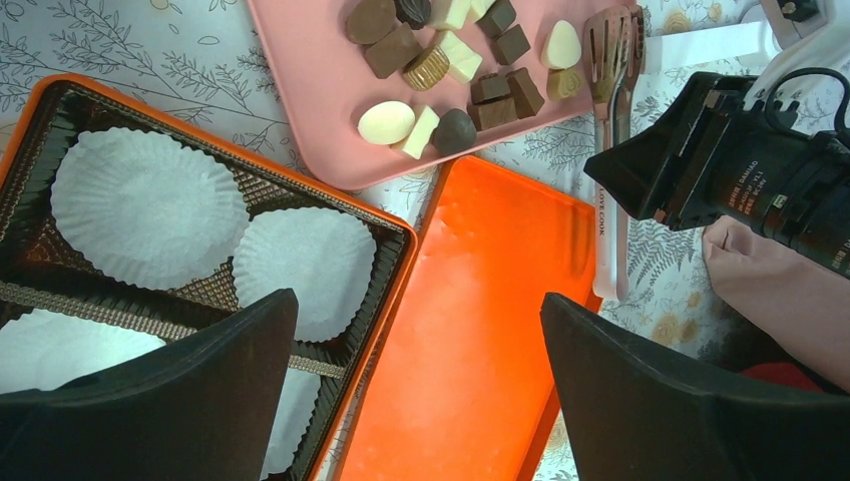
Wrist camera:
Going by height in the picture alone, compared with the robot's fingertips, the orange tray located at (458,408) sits lower.
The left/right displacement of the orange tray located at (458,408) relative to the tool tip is 30 millimetres right.
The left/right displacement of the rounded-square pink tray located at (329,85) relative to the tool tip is 63 millimetres left.
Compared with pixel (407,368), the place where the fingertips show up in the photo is higher.
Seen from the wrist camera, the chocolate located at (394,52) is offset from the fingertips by 20 millimetres left.
